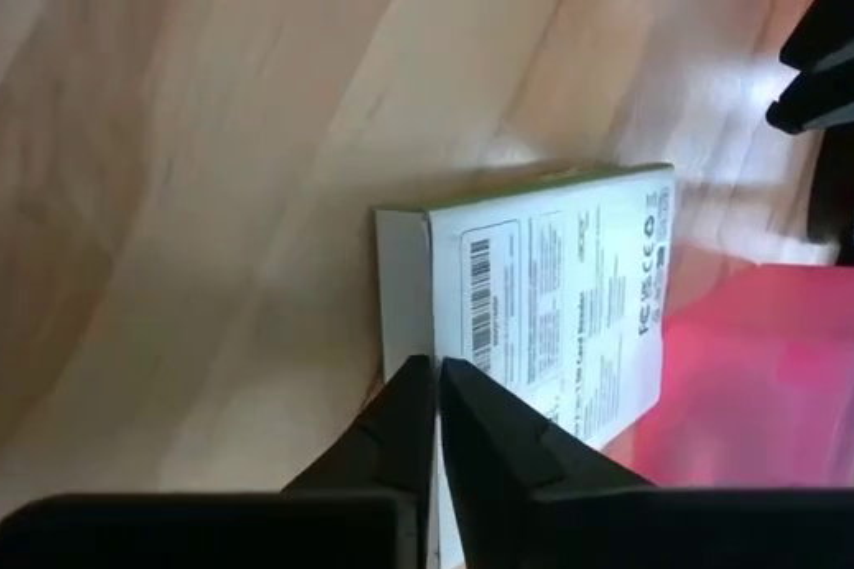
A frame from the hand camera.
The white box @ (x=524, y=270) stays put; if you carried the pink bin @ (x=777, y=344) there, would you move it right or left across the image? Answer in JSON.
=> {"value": "left"}
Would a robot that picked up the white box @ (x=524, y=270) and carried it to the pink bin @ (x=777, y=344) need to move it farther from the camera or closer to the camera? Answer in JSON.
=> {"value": "farther"}
